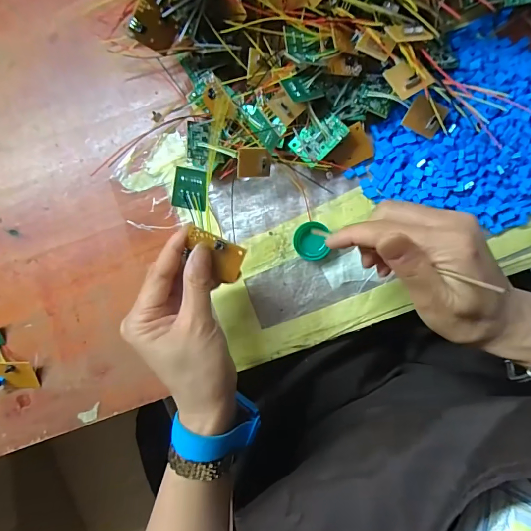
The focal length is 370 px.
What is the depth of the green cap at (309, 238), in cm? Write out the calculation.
Endpoints: (311, 221), (311, 261)
Physical size ≈ 3.4 cm
Size in the image = 261 - 221 = 40 px
Distance from the camera = focal length * physical size / size in the image = 370 * 3.4 / 40 = 31.4 cm
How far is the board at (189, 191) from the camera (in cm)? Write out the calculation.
Endpoints: (189, 168), (189, 210)
Physical size ≈ 3.0 cm
Size in the image = 210 - 168 = 42 px
Distance from the camera = focal length * physical size / size in the image = 370 * 3.0 / 42 = 26.4 cm
